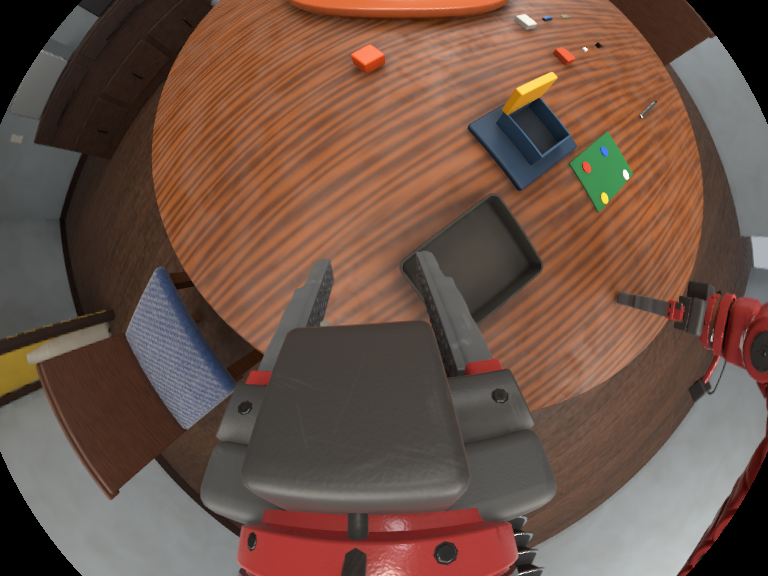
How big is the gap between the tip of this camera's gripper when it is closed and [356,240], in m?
0.12

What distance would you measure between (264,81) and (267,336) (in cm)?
37.4

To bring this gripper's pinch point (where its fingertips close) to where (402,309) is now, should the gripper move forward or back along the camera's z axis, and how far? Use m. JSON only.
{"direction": "forward", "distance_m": 0.114}

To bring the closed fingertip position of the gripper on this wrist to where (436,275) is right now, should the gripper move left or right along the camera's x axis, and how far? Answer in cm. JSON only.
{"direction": "right", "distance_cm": 3.5}

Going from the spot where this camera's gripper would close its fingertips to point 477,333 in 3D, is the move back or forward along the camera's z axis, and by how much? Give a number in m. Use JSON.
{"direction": "back", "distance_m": 0.077}

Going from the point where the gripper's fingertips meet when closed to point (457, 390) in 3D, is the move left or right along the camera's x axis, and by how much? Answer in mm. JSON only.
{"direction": "right", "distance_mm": 26}

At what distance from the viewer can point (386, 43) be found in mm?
237

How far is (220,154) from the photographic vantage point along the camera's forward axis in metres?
0.27

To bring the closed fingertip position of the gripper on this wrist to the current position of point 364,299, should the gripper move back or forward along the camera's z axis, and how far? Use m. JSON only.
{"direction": "forward", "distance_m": 0.116}

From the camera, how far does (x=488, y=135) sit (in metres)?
0.24

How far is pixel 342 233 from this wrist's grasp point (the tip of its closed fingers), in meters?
0.12

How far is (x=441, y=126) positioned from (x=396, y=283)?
0.647 ft

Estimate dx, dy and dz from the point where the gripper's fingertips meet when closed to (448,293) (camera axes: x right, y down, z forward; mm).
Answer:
(37, 17, -52)

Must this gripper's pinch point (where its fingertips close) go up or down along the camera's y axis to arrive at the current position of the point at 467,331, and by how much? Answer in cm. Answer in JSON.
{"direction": "down", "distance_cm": 3.1}

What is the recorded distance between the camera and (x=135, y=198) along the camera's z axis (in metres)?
1.10

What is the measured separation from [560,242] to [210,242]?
465mm

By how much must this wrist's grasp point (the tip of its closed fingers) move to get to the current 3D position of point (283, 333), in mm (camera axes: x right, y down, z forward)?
(-35, 34, -70)

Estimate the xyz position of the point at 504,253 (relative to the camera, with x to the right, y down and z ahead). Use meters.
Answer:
(0.138, -0.039, 0.263)

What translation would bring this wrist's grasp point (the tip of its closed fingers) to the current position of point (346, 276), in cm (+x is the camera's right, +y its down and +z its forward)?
(-3.6, 0.2, 11.4)

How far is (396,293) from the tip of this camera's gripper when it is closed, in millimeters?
116
